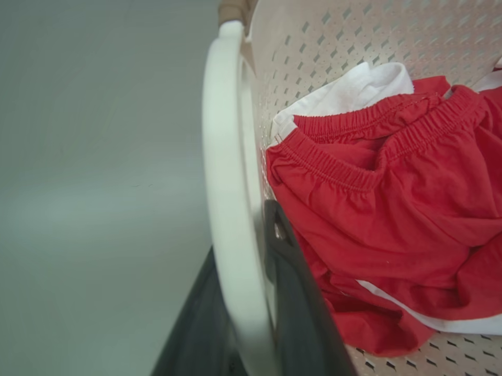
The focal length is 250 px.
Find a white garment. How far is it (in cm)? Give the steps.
Location: (357, 88)
Opposite edges: (273, 120), (406, 70)
Size in the image = sqrt((406 - 273)^2 + (120 - 70)^2) = 142 px
Physical size ≈ 9.9 cm
Depth = focal length * physical size / size in the image = 250 * 9.9 / 142 = 17.4 cm
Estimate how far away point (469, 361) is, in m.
0.149
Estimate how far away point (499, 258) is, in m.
0.153
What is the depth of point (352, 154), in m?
0.163
